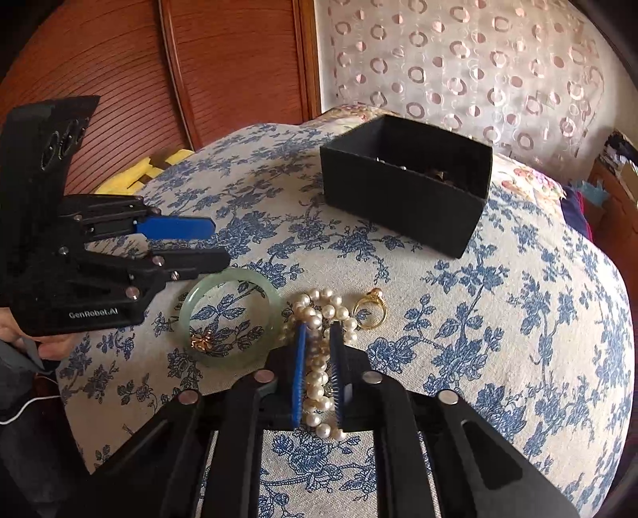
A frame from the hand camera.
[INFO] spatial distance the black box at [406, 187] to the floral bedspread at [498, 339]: 12.0 cm.
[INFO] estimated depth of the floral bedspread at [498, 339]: 12.3 cm.
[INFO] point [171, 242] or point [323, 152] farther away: Point [171, 242].
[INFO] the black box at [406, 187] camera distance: 15.2 cm.
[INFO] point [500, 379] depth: 10.7 cm.
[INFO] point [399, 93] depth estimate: 154.1 cm.
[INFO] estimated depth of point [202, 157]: 32.9 cm.
